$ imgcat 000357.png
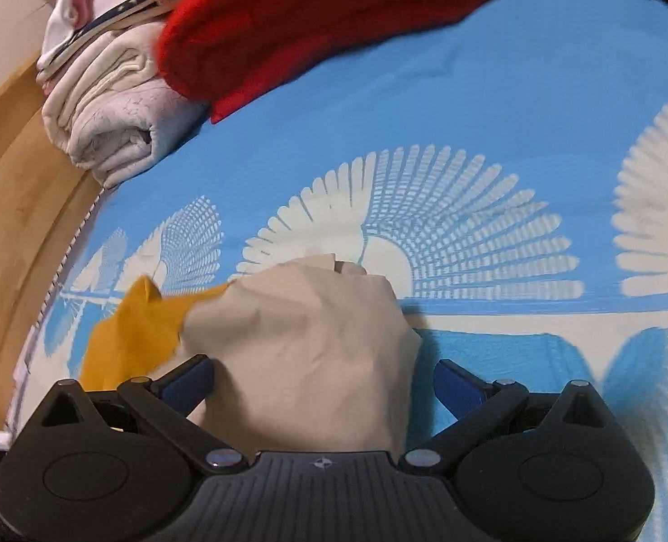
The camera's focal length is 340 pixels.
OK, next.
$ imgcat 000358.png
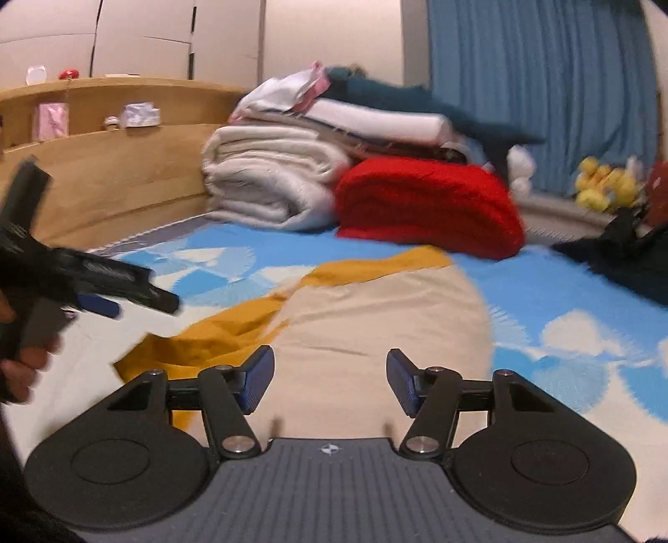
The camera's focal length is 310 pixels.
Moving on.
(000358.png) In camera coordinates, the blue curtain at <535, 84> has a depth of 134.5 centimetres.
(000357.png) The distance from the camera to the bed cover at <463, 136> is 21.8 centimetres.
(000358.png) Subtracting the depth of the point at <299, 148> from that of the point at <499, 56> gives 38.8 centimetres.
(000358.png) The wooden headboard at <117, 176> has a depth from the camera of 86.1 centimetres.
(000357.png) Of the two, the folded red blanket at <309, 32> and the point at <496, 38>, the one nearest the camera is the point at <496, 38>.
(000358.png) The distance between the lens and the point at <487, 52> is 139.9 centimetres.
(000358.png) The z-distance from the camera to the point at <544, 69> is 126.9 centimetres.
